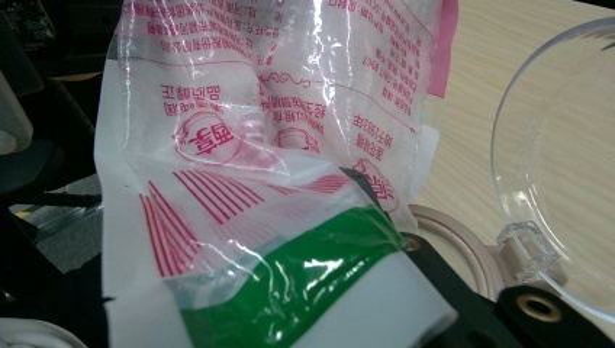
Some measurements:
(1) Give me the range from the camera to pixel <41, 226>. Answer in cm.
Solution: 138.2 centimeters
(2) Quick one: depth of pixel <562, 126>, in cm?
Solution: 27.5 centimeters
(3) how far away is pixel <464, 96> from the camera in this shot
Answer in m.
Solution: 0.331 meters
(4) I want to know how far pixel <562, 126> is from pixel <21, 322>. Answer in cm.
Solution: 54.3 centimeters
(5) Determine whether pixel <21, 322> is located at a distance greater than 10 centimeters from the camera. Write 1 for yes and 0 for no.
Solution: 1
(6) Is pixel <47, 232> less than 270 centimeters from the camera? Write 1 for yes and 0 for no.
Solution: 1
